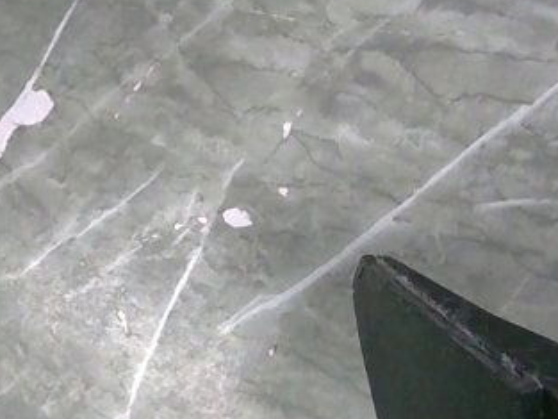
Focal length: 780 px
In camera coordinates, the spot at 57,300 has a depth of 235 millimetres.
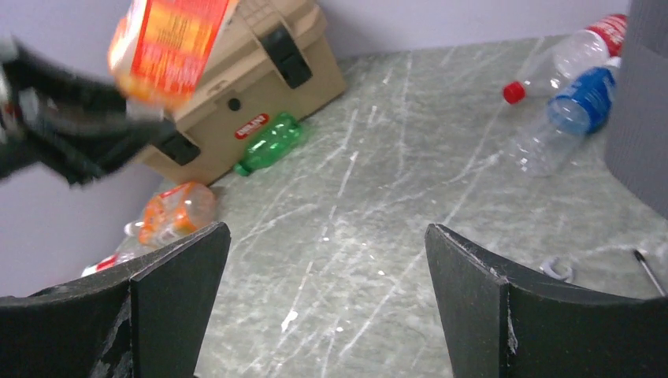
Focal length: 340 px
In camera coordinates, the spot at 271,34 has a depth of 574 millimetres.
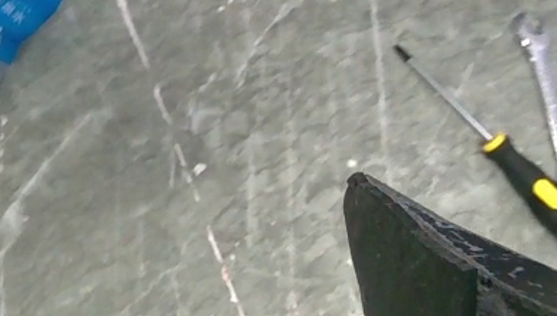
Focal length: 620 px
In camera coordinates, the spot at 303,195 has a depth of 433 millimetres.
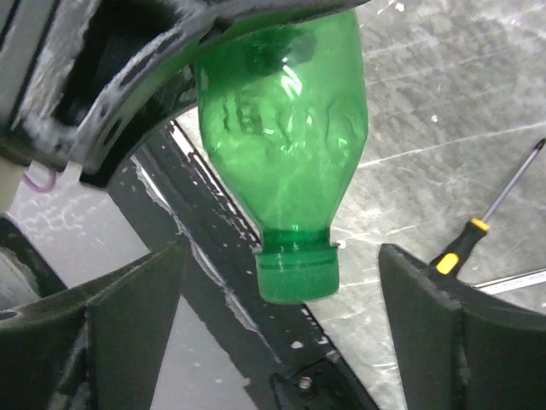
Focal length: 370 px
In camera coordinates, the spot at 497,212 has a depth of 357 millimetres.
